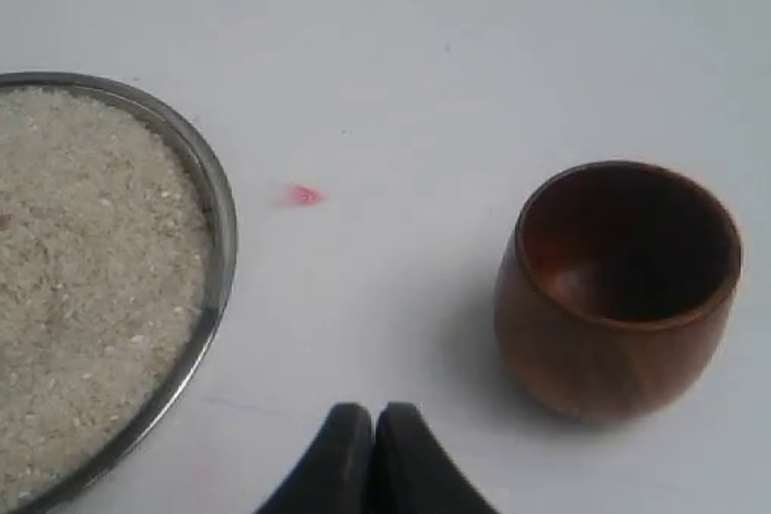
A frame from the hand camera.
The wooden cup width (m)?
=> 0.068
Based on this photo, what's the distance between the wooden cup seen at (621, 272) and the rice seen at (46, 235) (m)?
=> 0.235
